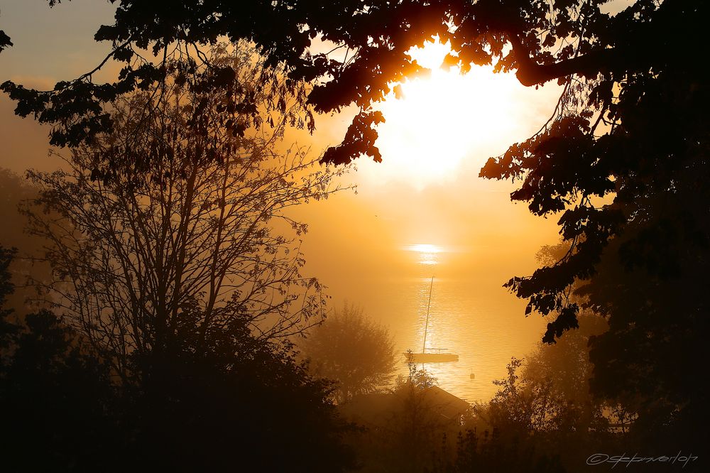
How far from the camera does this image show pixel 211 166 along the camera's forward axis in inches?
518

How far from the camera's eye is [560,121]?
8.17 metres

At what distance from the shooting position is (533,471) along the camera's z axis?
10.9m

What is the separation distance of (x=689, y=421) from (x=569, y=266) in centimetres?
1699

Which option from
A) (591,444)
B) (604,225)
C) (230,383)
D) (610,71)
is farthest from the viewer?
(591,444)

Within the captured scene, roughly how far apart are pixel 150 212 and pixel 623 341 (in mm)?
18281

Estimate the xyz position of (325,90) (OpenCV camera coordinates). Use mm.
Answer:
(-354, -1752, 6500)

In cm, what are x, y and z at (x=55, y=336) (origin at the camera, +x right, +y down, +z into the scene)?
(-1162, 390, 2102)

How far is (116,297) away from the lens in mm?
12781

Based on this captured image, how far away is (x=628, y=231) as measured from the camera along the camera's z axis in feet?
66.1

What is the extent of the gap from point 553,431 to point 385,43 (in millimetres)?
23271

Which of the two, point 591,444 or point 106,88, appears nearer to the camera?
point 106,88

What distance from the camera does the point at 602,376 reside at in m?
21.5

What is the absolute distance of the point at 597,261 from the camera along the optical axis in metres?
7.67

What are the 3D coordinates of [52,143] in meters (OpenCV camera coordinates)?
(-3.53, -1.08, 6.32)

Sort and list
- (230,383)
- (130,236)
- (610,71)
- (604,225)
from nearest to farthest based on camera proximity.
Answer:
(610,71), (604,225), (230,383), (130,236)

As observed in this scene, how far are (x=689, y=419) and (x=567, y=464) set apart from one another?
18.2 ft

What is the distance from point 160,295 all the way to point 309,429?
14.7ft

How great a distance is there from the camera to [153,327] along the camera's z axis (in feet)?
39.8

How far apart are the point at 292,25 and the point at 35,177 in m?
11.0

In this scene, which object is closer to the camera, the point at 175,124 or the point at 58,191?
the point at 175,124

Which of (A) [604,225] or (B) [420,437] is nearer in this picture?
(A) [604,225]

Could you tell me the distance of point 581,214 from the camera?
24.5 ft
